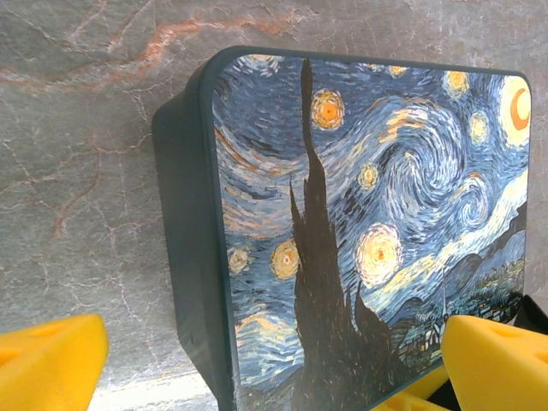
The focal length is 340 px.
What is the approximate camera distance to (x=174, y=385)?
0.541ft

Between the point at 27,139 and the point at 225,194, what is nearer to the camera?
the point at 225,194

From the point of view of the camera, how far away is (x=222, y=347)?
0.095m

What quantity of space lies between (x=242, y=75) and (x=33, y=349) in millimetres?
79

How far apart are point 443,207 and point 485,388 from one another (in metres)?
0.076

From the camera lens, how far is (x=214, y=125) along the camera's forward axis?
85 millimetres

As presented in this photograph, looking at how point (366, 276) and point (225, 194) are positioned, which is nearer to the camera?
point (225, 194)

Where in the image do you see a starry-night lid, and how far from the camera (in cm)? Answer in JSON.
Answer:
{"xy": [359, 213], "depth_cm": 11.4}

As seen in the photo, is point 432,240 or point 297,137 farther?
point 432,240

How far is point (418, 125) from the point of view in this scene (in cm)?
12.4

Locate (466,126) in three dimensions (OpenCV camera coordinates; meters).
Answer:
(0.082, -0.033, 0.139)

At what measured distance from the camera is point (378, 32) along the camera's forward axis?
0.694ft

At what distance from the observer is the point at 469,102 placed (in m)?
0.139

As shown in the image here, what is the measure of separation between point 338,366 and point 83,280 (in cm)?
10.8

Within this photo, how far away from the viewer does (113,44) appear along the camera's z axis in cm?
13.8

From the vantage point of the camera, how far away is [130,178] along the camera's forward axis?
5.76 inches

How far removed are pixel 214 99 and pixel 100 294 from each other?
106 mm

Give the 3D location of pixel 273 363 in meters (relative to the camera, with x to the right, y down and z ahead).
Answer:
(0.001, 0.048, 0.102)
